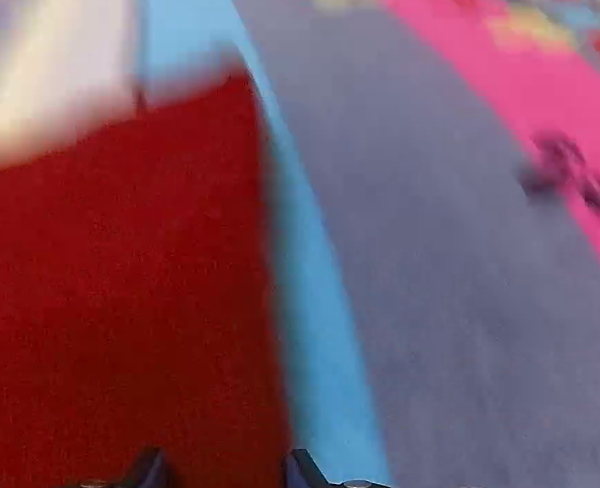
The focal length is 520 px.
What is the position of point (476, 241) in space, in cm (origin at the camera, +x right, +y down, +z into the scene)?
(8.3, -0.3, 23.6)

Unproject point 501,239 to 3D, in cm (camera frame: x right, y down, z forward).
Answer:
(9.5, -0.5, 23.5)

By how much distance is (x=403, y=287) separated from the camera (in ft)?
0.738

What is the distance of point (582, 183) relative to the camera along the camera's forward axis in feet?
0.828

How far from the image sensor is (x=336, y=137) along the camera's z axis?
307mm

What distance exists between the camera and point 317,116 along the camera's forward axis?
32.6 cm

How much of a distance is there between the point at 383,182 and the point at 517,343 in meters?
0.113

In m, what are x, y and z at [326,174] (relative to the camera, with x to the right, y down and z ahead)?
(0.015, -0.038, 0.284)

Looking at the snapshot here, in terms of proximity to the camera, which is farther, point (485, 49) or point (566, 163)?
point (485, 49)

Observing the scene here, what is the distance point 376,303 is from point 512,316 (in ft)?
0.196

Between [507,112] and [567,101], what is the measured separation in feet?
0.163

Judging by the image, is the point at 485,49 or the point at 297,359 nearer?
the point at 297,359

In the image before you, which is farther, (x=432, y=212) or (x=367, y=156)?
(x=367, y=156)

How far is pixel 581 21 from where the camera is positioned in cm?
39.2

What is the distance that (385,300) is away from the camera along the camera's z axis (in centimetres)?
22.1

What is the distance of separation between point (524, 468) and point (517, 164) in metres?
0.166

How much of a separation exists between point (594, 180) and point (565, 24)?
224 millimetres

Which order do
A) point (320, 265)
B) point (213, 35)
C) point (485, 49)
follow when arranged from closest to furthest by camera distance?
point (320, 265)
point (485, 49)
point (213, 35)

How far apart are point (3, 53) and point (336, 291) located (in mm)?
649

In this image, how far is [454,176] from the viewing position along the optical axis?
0.268m

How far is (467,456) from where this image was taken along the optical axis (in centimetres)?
17.1

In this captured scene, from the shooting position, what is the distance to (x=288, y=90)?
1.166 ft

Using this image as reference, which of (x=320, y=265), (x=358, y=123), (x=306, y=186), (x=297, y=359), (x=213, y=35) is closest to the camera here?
(x=297, y=359)
